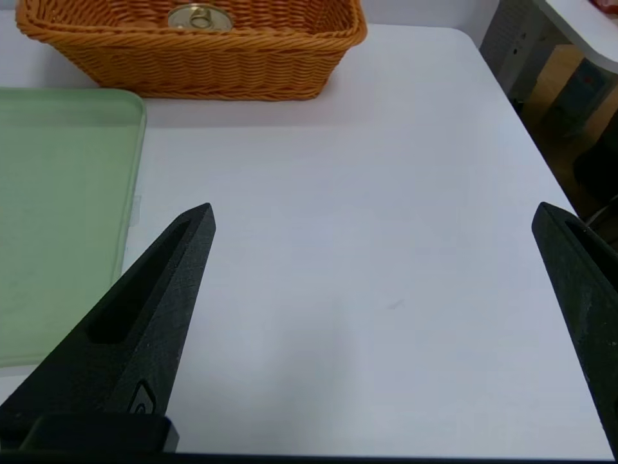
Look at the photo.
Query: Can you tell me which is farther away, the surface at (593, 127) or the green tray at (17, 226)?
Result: That's the surface at (593, 127).
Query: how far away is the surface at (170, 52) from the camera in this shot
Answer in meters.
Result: About 0.363 meters.
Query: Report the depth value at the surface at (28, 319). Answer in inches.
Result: Its depth is about 11.3 inches.
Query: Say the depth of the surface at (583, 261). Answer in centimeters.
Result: Depth: 8.8 centimeters.
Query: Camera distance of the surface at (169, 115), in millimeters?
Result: Its depth is about 416 millimeters.
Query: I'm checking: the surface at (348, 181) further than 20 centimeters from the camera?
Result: Yes
